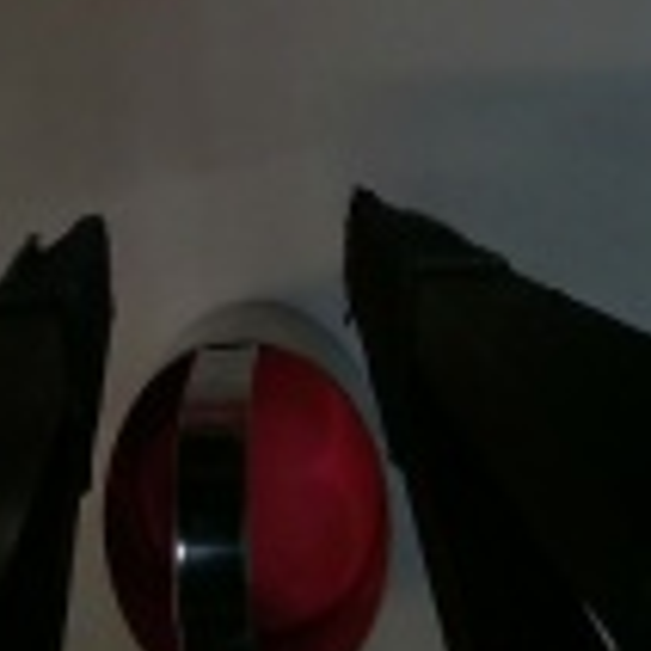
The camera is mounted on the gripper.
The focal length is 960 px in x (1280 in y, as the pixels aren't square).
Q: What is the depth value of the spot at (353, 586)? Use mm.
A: I'd estimate 198 mm.
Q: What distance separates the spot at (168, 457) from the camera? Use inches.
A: Somewhere near 7.3 in.
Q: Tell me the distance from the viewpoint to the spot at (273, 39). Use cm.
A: Roughly 19.6 cm.
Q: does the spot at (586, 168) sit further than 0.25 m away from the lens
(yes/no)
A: no
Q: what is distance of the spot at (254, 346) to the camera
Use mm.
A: 171 mm from the camera.
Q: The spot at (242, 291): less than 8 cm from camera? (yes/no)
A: no
